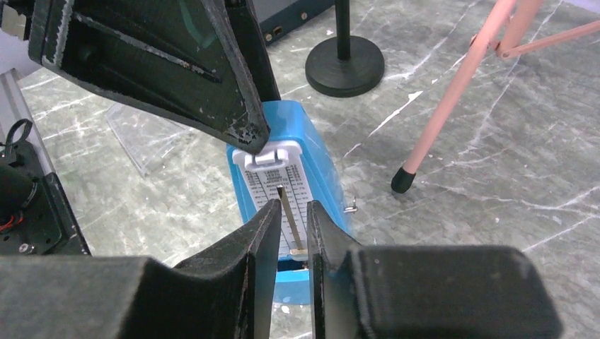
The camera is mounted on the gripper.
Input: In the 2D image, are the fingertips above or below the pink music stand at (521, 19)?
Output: Below.
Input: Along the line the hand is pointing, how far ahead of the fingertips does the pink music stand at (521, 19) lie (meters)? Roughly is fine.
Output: 0.25
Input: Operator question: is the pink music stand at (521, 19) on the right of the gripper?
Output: Yep.
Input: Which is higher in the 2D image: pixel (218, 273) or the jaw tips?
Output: The jaw tips.
